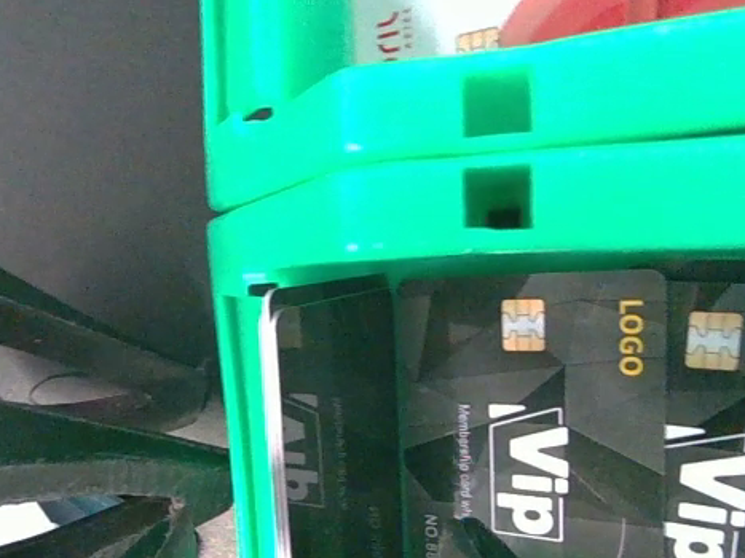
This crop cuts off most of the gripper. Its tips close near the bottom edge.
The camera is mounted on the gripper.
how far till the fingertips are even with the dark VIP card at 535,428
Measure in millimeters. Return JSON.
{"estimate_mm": 33}
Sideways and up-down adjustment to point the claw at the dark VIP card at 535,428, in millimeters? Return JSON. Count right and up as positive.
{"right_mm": 44, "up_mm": 0}
